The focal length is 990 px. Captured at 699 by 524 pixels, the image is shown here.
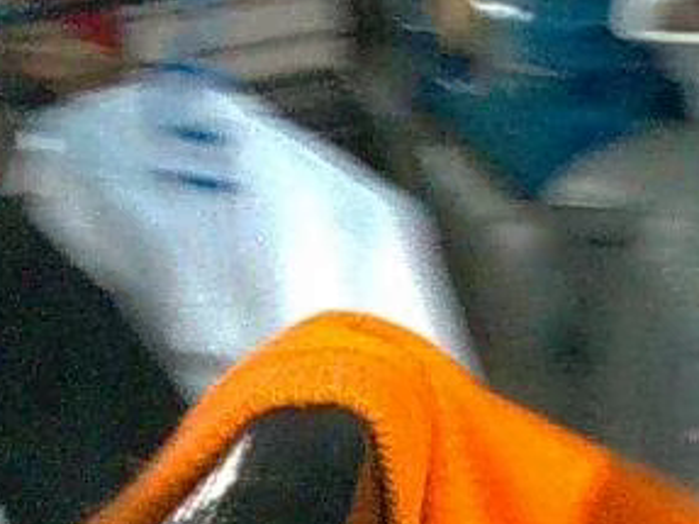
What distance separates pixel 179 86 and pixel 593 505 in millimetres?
764

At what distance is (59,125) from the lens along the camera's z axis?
0.891m

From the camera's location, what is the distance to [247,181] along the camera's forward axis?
811 mm

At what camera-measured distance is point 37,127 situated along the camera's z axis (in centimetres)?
88.4

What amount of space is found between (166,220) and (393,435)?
31.52 inches

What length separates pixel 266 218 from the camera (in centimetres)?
79.8

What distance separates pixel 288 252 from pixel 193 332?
0.120 meters

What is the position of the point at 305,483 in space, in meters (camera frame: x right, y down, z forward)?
(-0.003, 0.017, 0.074)

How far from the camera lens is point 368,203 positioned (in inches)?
30.00

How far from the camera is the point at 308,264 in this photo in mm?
783

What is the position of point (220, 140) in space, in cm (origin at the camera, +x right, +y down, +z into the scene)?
(-10.1, -9.7, 83.1)

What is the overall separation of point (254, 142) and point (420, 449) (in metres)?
0.718

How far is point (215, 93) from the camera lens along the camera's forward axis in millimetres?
815

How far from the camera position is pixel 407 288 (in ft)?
2.508

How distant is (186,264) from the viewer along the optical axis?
2.840 feet

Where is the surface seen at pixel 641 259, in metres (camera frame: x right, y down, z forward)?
(0.286, -0.003, 0.941)
